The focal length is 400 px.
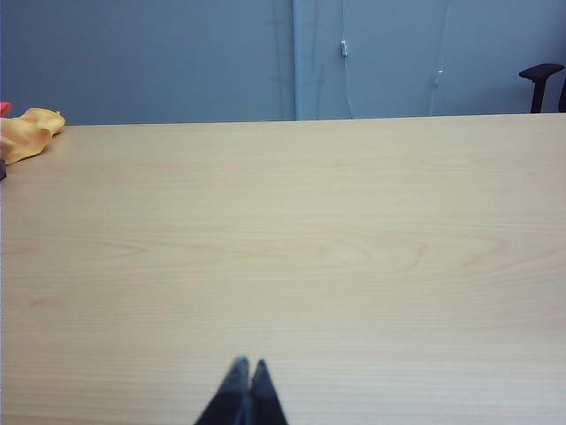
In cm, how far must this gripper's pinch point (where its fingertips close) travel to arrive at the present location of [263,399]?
1.3

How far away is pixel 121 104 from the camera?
72.86 inches

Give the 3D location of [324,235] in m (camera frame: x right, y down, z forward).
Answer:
(0.033, 0.021, 0.400)

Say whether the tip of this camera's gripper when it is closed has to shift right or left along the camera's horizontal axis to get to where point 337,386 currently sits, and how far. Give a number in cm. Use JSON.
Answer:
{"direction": "right", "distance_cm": 3.9}

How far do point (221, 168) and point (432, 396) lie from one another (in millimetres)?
390

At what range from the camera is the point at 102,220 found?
441 millimetres

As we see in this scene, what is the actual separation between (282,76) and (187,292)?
5.265 ft

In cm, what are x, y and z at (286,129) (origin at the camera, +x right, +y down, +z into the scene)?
(-0.6, -14.0, 67.0)

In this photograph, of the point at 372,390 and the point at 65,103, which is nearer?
the point at 372,390

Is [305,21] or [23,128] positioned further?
[305,21]

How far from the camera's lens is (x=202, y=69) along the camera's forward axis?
1777mm

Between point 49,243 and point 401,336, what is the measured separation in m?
0.35

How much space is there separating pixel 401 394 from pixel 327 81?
170.3 cm

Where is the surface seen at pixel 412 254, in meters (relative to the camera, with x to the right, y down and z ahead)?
(0.111, 0.037, 0.366)

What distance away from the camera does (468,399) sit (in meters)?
0.24

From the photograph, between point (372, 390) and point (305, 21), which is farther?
point (305, 21)

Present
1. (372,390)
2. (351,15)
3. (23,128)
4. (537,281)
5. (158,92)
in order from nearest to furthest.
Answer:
(372,390), (537,281), (23,128), (351,15), (158,92)

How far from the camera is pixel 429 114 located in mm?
1839

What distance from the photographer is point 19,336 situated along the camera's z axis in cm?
30.2

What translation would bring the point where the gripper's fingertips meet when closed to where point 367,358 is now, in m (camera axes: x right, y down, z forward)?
(0.061, 0.060, 0.177)

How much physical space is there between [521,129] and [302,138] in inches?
13.17

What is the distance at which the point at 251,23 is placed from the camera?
168.1cm

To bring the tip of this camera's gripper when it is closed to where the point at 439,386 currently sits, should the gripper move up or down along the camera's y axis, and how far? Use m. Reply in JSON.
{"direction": "down", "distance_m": 0.070}

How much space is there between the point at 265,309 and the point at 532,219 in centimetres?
28.7

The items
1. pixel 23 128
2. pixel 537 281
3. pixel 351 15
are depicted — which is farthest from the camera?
pixel 351 15

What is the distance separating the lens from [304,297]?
12.80 inches

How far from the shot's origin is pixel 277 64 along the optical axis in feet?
5.79
